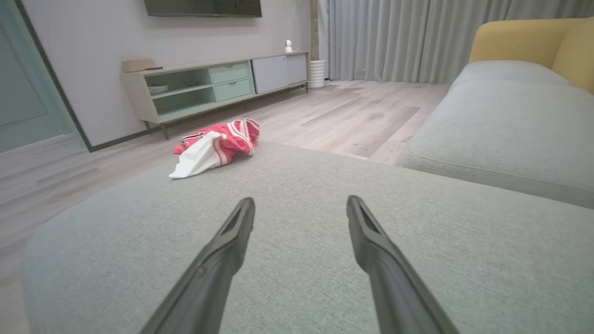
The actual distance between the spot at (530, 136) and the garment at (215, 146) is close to 66.6cm.
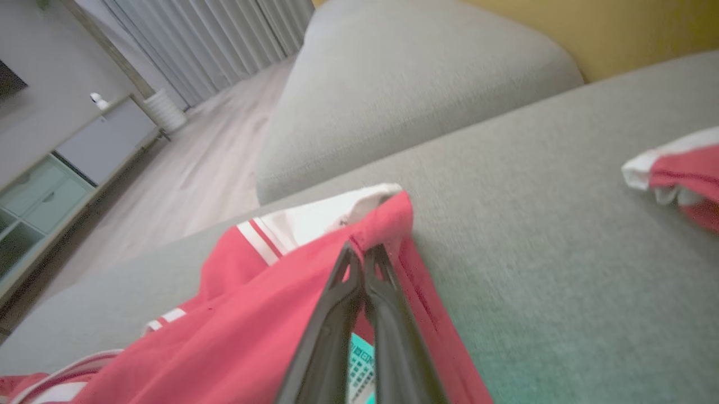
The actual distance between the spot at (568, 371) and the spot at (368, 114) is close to 40.0cm.
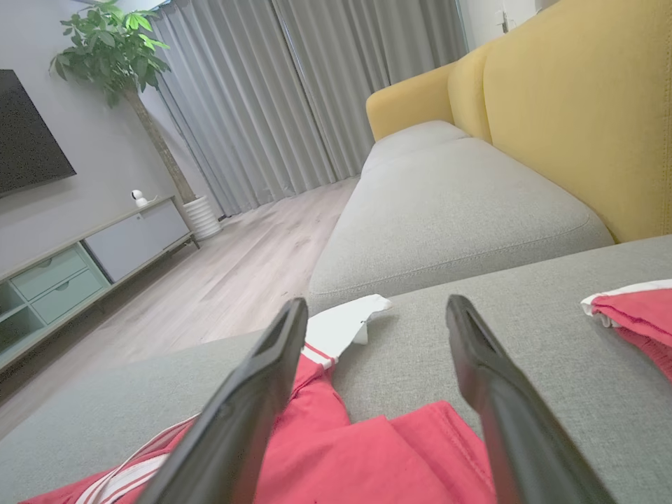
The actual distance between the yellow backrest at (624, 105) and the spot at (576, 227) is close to 18.2cm.
